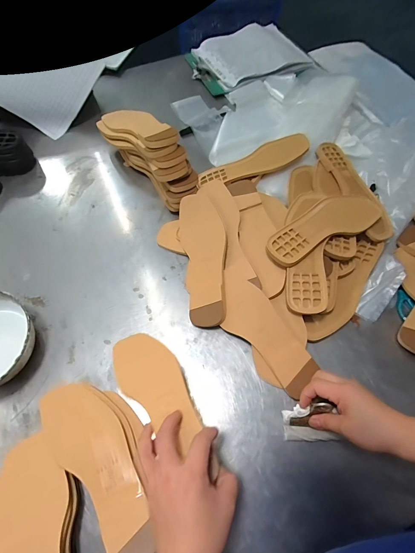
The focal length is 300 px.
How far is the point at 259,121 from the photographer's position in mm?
702

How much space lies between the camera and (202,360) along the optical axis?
484mm

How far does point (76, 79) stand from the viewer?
0.668 meters

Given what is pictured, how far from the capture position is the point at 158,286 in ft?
1.777

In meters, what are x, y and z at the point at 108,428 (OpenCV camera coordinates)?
(-0.135, 0.207, 0.408)

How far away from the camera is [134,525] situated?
14.16 inches

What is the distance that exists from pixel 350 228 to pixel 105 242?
449 mm

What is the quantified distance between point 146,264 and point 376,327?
1.371 ft

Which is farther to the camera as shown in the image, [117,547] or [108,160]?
[108,160]

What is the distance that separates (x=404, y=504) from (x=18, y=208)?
812 millimetres

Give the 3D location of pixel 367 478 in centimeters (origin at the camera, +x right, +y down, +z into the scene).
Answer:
(22.0, 27.8, 41.4)

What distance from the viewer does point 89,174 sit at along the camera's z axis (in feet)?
2.141

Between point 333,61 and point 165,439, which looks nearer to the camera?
point 165,439

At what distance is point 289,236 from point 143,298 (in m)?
0.274

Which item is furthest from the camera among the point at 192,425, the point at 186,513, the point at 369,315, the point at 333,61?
the point at 333,61

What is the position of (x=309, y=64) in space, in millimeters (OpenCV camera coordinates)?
(263, -543, 771)

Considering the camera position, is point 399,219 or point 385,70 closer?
point 399,219

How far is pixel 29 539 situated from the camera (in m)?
0.338

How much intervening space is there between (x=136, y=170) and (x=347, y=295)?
1.618 ft

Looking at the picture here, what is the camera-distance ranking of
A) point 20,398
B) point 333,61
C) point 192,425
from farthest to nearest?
point 333,61 > point 20,398 > point 192,425

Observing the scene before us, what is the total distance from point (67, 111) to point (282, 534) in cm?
87.5

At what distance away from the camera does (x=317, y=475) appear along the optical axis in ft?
1.364

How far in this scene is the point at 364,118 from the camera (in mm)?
670
